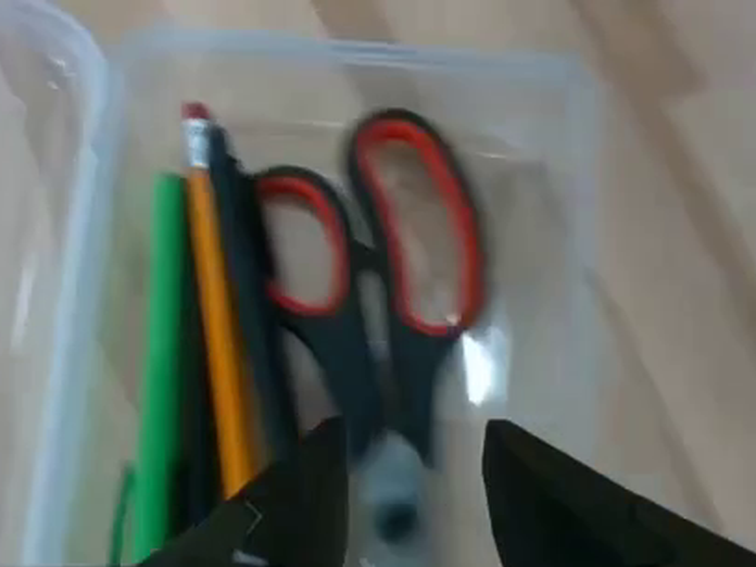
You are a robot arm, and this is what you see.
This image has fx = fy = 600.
**Question:** To push the yellow pencil @ x=215, y=317 away from the gripper, which side of it should your hand go on, left or right, as seen from the camera?
[A] left [B] right
**Answer:** [B]

**Question:** If you cut the picture in two and binned the half with the green pen @ x=160, y=352, which half, right or left, did you bin?
[A] left [B] right
**Answer:** [A]

